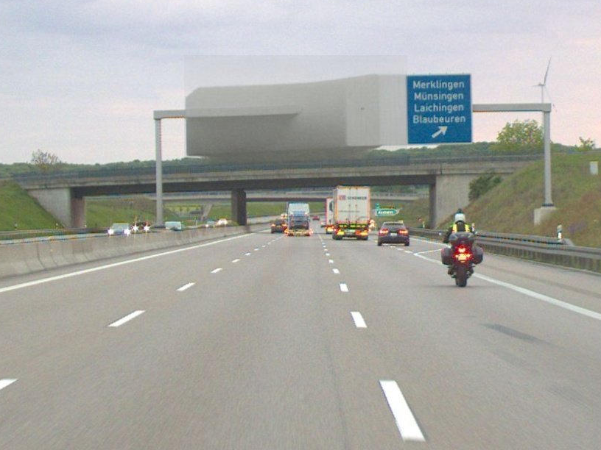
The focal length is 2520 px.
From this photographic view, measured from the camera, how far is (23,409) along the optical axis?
19562 mm

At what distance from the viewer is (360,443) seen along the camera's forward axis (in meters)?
16.9

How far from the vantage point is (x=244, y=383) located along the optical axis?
2275 centimetres

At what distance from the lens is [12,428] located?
1797cm

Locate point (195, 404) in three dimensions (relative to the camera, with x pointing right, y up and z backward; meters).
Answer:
(-0.83, -1.42, -19.97)

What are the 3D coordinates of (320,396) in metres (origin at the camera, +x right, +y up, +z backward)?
(0.16, -1.42, -21.00)

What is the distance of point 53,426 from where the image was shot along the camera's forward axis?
708 inches

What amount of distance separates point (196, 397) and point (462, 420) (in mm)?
2999

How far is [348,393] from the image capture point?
70.9 feet

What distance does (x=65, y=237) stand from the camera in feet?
241

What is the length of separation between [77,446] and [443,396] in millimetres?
5312

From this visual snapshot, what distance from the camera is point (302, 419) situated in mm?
18813

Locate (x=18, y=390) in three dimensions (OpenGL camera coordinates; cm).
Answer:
(-241, -141, -2159)

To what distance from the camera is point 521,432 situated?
58.0ft
